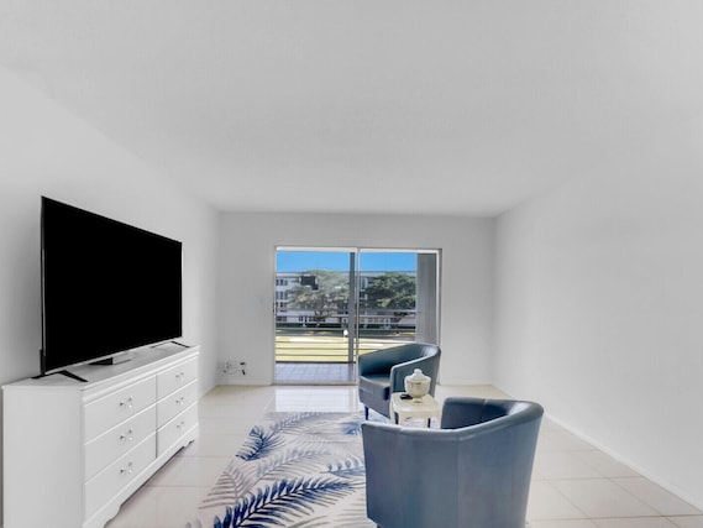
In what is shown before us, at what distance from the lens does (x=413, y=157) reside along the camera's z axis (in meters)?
3.68

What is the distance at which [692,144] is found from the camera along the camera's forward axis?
2.83 m

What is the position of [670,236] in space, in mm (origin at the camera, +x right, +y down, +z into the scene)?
(2213, -189, 3010)

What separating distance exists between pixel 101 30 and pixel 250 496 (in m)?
2.79

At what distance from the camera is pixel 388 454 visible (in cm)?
227

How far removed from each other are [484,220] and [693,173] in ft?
12.1

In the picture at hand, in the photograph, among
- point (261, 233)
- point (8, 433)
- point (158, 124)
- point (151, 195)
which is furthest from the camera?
point (261, 233)

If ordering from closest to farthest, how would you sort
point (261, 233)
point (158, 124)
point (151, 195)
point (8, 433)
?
point (8, 433) < point (158, 124) < point (151, 195) < point (261, 233)

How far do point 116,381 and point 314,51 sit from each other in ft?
7.16

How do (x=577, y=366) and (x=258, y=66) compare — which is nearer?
(x=258, y=66)

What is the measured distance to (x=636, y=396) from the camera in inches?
130

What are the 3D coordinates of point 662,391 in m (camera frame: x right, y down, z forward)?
(2.18, 0.89, 3.04)

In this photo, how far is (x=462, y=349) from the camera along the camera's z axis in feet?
21.1

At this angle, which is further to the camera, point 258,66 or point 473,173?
point 473,173

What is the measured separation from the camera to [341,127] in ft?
9.96

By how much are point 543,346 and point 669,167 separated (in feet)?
7.92

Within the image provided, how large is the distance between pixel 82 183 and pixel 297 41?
1.92 metres

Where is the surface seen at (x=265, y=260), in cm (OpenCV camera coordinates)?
(-124, -5, 626)

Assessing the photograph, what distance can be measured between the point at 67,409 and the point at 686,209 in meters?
3.91

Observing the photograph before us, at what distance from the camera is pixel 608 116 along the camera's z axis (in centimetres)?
279

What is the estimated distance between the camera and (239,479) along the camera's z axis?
10.4 feet

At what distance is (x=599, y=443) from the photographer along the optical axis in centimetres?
377

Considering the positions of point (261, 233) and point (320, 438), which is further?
point (261, 233)
